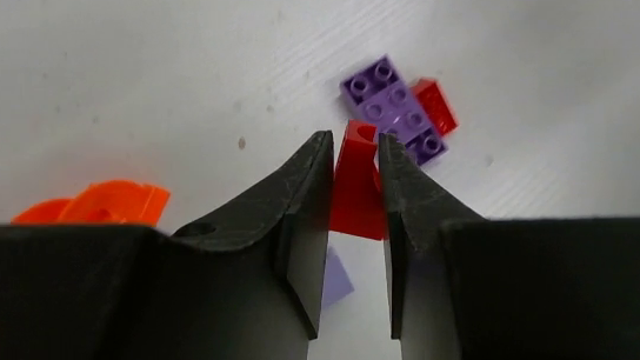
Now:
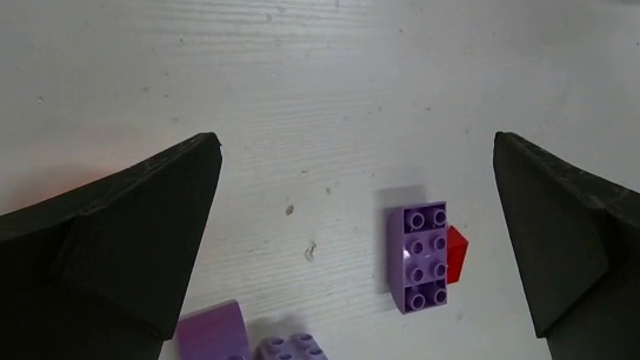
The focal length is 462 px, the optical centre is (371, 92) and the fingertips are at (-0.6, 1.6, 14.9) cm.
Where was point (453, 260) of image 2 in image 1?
[434, 107]
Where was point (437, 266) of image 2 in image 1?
[409, 116]
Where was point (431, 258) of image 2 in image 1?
[396, 112]
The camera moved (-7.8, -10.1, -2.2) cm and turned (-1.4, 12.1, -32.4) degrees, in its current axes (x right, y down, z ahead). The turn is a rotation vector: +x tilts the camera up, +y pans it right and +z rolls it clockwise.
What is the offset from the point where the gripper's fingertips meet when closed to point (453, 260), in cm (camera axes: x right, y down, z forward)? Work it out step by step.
Same point in image 1: (434, 107)
Lens distortion: small
With the camera's turn undone = (434, 107) rotated by (1.4, -12.1, 32.4) degrees = (326, 101)
Disparity in y = 101 - 260 = -159 px
Pixels from centre = 101 - 92 = 9 px
Depth = (focal length * move down - pixels from centre * move ahead) / disparity = (462 * (-10.1) - 9 * (-2.2)) / (-159) = (-4666.2 - (-19.8)) / (-159) = -4646.4 / (-159) = 29.2 cm
Right of the camera = (x - centre x) * depth / focal length = (453 - 371) * 29.2 / 462 = 5.2 cm
Down from the camera = (y - centre y) * depth / focal length = (260 - 92) * 29.2 / 462 = 10.6 cm
Offset = (right, down, depth) - fingertips = (5.2, 10.6, 29.2) - (-0.6, 1.6, 14.9) = (5.8, 9.0, 14.3) cm
If I closed now, would that point be between the fingertips? no
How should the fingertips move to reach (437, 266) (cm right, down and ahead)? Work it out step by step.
Same point in image 1: (409, 116)
Lens distortion: small
With the camera's turn undone = (409, 116) rotated by (1.4, -12.1, 32.4) degrees = (300, 95)
Disparity in y = 95 - 266 = -171 px
Pixels from centre = 95 - 92 = 3 px
Depth = (focal length * move down - pixels from centre * move ahead) / disparity = (462 * (-10.1) - 3 * (-2.2)) / (-171) = (-4666.2 - (-6.6)) / (-171) = -4659.6 / (-171) = 27.2 cm
Right of the camera = (x - centre x) * depth / focal length = (437 - 371) * 27.2 / 462 = 3.9 cm
Down from the camera = (y - centre y) * depth / focal length = (266 - 92) * 27.2 / 462 = 10.2 cm
Offset = (right, down, depth) - fingertips = (3.9, 10.2, 27.2) - (-0.6, 1.6, 14.9) = (4.5, 8.6, 12.3) cm
If I closed now, would that point be between the fingertips? no
